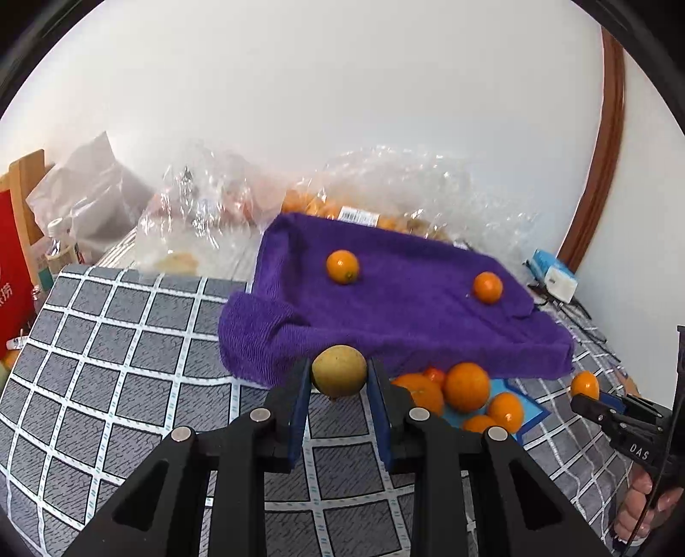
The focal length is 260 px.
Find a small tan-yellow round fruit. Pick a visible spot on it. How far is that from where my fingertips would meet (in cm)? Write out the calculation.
Where the fingertips would meet: at (337, 366), depth ≈ 13.1 cm
Small tan-yellow round fruit: at (338, 370), depth ≈ 10.8 cm
Ahead = object depth - fingertip depth = 10.8 - 13.1 = -2.3 cm
Right of the fingertips ≈ 0.0 cm
Down from the fingertips ≈ -0.4 cm
Distance = sqrt(ahead^2 + right^2 + down^2) = sqrt((-2.3)^2 + 0.0^2 + (-0.4)^2) = 2.3 cm
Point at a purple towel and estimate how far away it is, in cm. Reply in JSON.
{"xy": [410, 312], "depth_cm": 25.2}
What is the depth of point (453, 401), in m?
0.167
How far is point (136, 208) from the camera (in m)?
0.382
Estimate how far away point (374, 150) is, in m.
0.360
